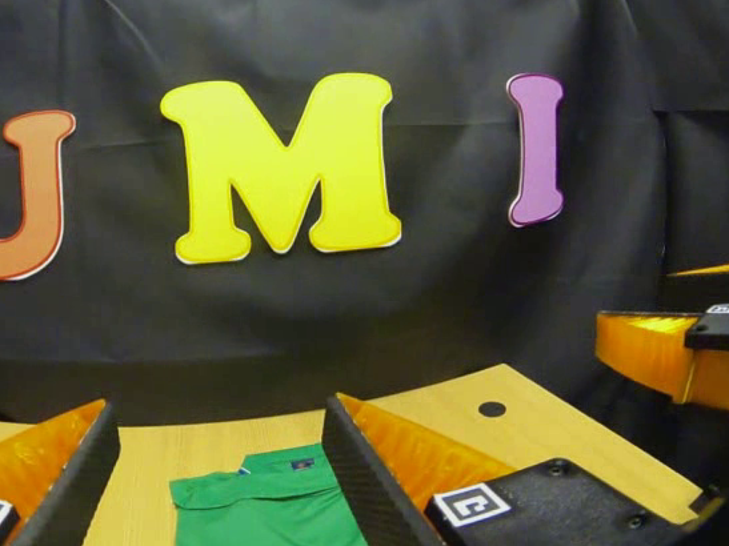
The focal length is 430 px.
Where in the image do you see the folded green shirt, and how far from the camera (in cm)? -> (263,532), 42.6 centimetres
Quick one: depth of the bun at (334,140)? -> No bun in this image
